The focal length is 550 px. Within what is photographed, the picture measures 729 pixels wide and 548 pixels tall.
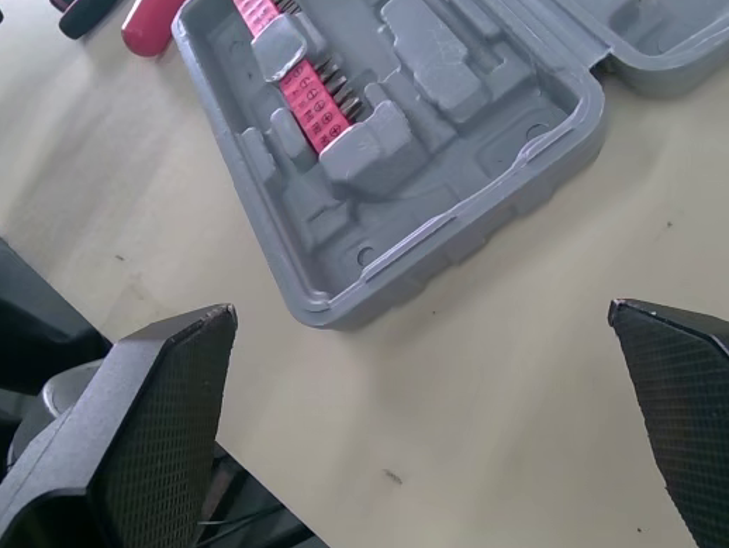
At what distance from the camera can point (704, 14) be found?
0.525 feet

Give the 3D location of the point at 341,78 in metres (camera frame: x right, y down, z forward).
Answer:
(-0.009, -0.078, 0.219)

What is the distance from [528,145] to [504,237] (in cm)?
2.8

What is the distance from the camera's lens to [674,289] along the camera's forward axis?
0.469ft

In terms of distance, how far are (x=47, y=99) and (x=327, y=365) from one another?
309 millimetres

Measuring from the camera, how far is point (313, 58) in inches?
8.93

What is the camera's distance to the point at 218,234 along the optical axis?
235mm

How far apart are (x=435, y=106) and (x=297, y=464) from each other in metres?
0.128

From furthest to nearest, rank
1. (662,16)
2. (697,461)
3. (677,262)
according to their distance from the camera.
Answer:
(662,16) > (677,262) > (697,461)

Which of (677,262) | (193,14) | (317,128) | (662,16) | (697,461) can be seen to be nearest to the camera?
(697,461)

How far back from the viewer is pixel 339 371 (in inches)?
7.09

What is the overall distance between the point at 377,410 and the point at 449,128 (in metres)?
0.098

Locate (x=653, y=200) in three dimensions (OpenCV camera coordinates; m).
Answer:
(0.080, -0.020, 0.151)

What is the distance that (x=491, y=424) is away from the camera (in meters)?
0.151

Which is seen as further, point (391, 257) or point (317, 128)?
point (317, 128)

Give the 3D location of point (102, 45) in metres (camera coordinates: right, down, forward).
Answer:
(-0.169, -0.147, 0.355)

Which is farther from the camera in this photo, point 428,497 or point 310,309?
point 310,309

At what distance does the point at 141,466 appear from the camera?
64 millimetres

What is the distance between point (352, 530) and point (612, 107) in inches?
5.78

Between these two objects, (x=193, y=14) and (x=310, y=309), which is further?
(x=193, y=14)

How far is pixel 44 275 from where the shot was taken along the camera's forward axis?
0.295 metres

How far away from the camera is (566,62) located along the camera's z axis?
16.9 cm

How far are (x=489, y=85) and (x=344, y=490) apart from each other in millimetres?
138
